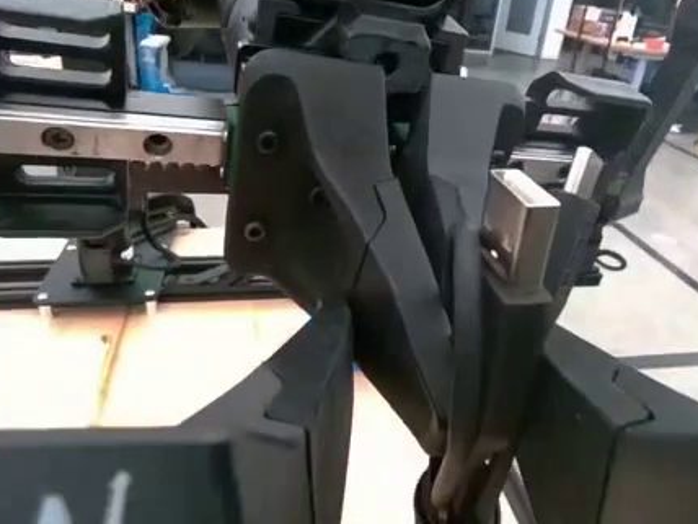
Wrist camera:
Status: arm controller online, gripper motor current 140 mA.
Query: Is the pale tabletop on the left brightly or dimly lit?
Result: Brightly lit
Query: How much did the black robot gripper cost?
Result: The photo can't tell us what the gripper cost.
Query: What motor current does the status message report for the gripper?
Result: The gripper motor current is reported as 140 mA.
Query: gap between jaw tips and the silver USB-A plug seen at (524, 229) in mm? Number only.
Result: 36
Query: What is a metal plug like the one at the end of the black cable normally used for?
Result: Connecting devices for data or power
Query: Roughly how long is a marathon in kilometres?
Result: A marathon is about 42.2 kilometres long.
